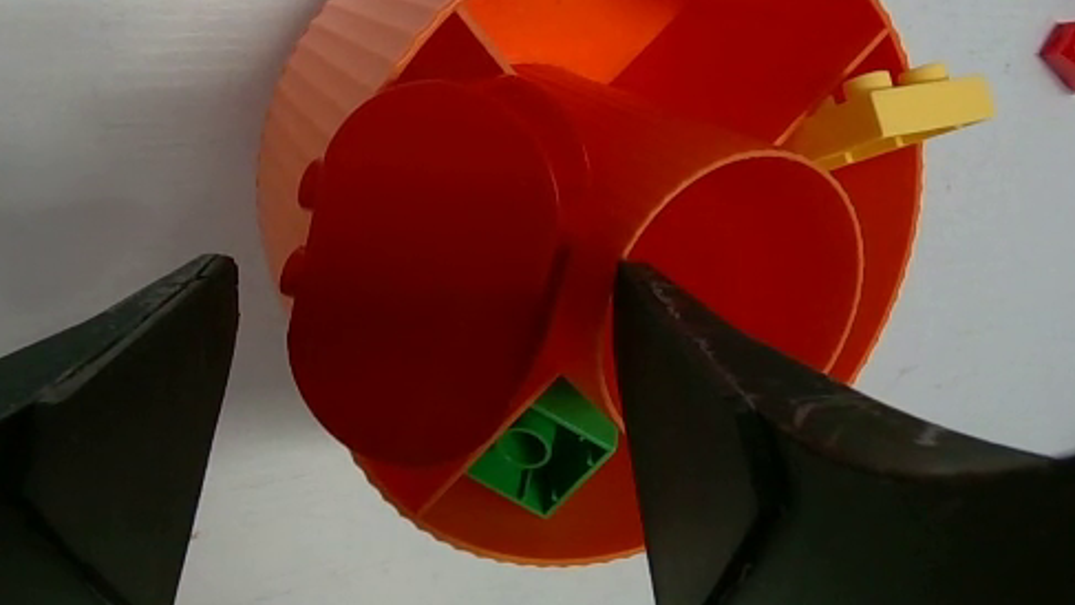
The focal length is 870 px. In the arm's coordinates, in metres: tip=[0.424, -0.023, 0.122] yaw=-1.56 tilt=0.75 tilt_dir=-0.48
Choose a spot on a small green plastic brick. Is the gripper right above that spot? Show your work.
Small green plastic brick: pixel (539, 462)
Where the gripper would land: (420, 276)
Error right in the image ~ 0.039 m
Error up in the image ~ -0.059 m
Image right, in the arm's axes = (cos(yaw), sin(yaw)) = (cos(-1.56), sin(-1.56)) = (0.011, -1.000)
Image up, in the arm's axes = (-sin(yaw), cos(yaw)) = (1.000, 0.011)
Move = error right * image right + error up * image up = 0.039 * (0.011, -1.000) + (-0.059) * (1.000, 0.011) = (-0.059, -0.040) m
Target = tip + move = (0.424, -0.023) + (-0.059, -0.040) = (0.365, -0.063) m
Length of the move = sqrt((-0.059)**2 + (-0.040)**2) = 0.071 m
Lined up (within 0.02 m)? 0.071 >= 0.02, so no
